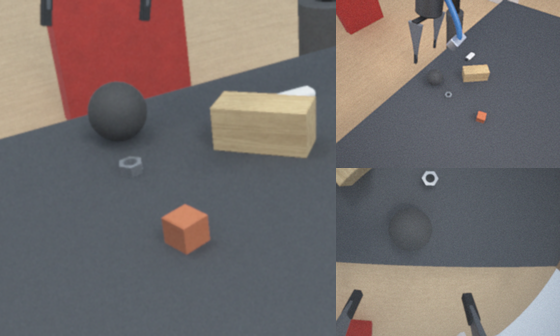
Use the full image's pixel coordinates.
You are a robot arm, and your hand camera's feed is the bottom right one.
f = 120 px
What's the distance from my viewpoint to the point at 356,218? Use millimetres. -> 137 millimetres
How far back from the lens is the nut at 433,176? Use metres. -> 0.147 metres
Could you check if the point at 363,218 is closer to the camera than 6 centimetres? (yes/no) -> No
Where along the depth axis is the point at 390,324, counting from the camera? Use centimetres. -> 137.7 centimetres
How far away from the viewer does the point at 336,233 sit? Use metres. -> 0.132 metres
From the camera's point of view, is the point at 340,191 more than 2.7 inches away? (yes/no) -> Yes
